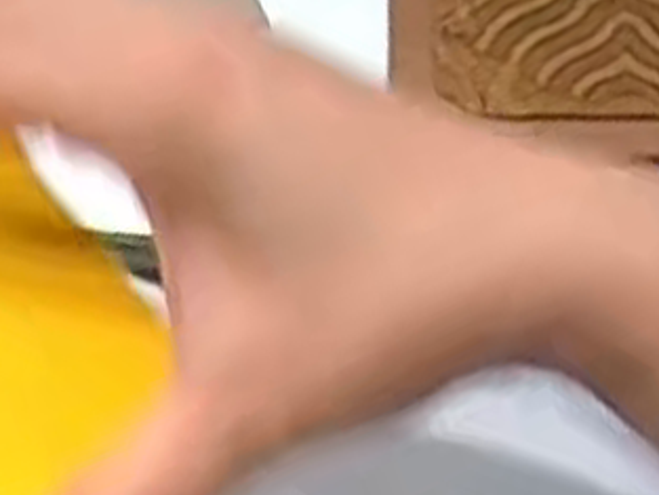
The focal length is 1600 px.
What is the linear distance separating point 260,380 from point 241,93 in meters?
0.051

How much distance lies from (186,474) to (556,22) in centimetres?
27.8

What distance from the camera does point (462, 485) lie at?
0.428 meters

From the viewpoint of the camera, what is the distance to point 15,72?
0.289m

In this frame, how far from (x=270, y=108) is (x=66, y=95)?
3.6 centimetres

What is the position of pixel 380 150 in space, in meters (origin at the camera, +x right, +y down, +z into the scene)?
(0.009, -0.018, 0.294)

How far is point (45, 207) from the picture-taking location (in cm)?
33.5

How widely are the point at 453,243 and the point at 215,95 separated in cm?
4.9

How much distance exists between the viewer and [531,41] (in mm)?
518

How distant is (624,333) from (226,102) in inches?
3.23

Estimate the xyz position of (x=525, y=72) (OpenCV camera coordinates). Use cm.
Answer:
(6.2, -5.6, 51.0)

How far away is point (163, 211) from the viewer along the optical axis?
0.292 metres

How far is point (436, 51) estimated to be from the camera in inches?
20.36

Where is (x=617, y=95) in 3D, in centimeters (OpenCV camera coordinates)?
(9.1, -4.8, 50.3)

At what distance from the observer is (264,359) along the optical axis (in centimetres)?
28.9

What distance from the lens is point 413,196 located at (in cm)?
29.0

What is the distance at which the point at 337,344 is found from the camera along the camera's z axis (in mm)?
289

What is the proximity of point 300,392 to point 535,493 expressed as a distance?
0.154 metres
